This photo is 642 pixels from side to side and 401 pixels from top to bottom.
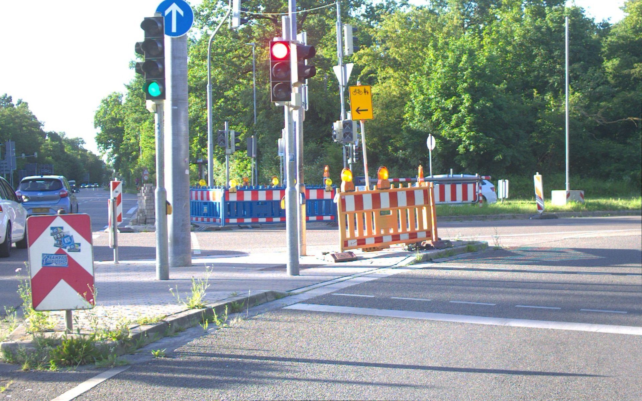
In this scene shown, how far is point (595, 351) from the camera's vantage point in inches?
383

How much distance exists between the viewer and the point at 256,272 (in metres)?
16.6

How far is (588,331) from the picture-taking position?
35.7 ft

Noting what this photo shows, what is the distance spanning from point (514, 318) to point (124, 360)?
4.61m

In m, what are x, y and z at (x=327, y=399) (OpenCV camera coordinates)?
(0.05, 1.34, 7.59)

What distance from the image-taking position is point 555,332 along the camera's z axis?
1079 cm

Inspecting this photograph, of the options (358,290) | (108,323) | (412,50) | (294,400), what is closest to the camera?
(294,400)

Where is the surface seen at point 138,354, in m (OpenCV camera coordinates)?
(-1.42, 1.24, 9.06)

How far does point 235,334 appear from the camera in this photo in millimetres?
10093

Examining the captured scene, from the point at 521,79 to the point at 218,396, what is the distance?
68.9m

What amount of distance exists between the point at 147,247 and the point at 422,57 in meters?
48.9

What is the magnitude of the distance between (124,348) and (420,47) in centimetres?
6120

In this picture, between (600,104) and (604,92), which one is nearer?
(604,92)

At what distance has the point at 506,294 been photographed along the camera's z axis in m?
13.8

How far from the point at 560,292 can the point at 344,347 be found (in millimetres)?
5287

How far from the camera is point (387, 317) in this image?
11512 millimetres

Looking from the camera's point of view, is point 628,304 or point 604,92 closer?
point 628,304

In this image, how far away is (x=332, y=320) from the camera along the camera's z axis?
11.2 metres

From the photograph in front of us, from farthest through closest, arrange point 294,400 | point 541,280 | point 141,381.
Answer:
point 541,280 → point 141,381 → point 294,400

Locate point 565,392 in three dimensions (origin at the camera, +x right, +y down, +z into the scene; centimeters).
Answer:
(171, 136, 797)

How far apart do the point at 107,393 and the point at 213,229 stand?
69.6ft

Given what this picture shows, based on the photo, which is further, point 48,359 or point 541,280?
point 541,280

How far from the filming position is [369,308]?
12137 millimetres
